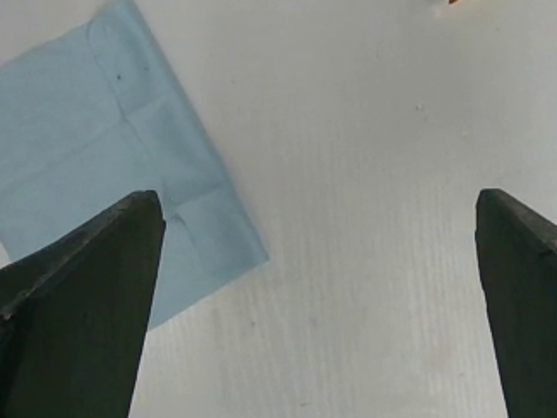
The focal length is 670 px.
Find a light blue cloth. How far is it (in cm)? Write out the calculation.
Pixel: (84, 120)
Edge pixels: (1, 239), (200, 127)
Apparent size = sqrt((200 - 1)**2 + (239 - 127)**2) = 228 px
Actual size ~ 10.1 cm
Distance = focal length * actual size / apparent size = 670 * 10.1 / 228 = 29.7 cm
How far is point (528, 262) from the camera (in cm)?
10.9
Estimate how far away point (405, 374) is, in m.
0.32
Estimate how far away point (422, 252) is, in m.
0.32
